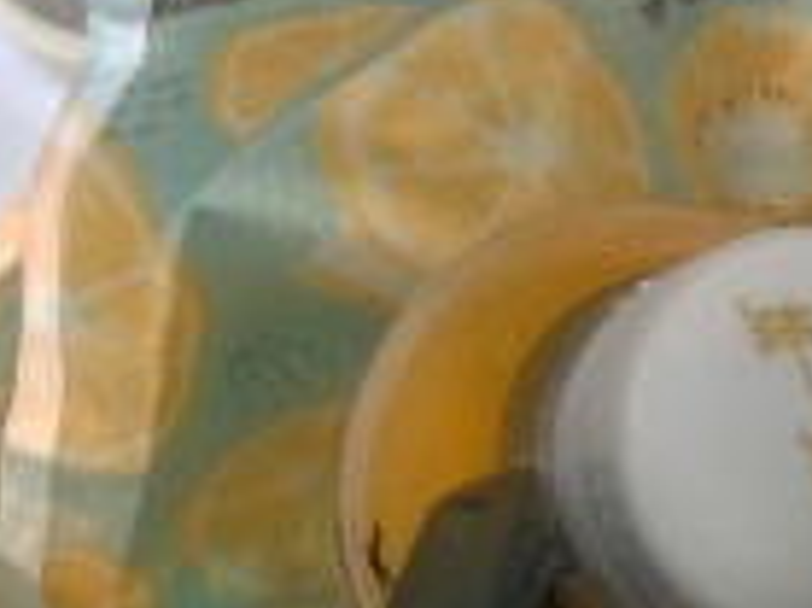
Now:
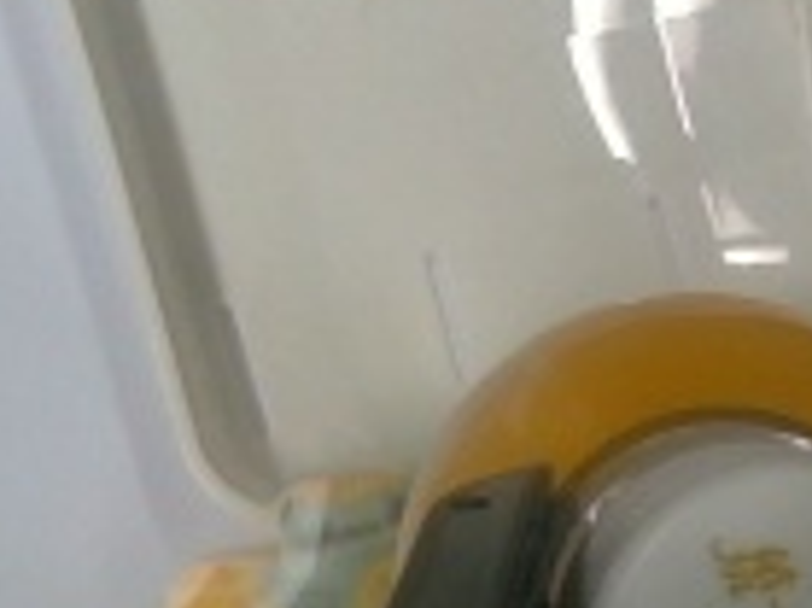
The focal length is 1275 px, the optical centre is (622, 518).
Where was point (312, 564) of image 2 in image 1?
[142, 48]
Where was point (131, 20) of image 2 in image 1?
out of view
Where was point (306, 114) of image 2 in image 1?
out of view
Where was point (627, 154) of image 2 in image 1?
out of view
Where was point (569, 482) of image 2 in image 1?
moved
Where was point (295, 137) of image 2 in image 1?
out of view
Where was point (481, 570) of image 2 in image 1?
on the gripper
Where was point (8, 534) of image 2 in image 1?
out of view
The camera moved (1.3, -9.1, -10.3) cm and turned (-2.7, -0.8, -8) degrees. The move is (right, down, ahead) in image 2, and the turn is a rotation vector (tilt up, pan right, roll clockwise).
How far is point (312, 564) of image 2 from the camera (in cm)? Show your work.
Same point in image 1: (142, 48)
Lens distortion: small
Without the rotation = (142, 48) rotated by (2.7, 0.8, 8) degrees = (228, -81)
Shift in y = -81 - 564 = -645 px
Pixels from centre = -81 - 518 = -599 px
Depth = (focal length * move down - pixels from centre * move ahead) / shift = (1275 * (-9.1) - (-599) * (-10.3)) / (-645) = (-11602.5 - 6169.7) / (-645) = -17772.2 / (-645) = 27.6 cm
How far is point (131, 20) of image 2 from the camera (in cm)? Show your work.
Same point in image 1: out of view, so can't triangulate
Estimated depth: about 32.1 cm
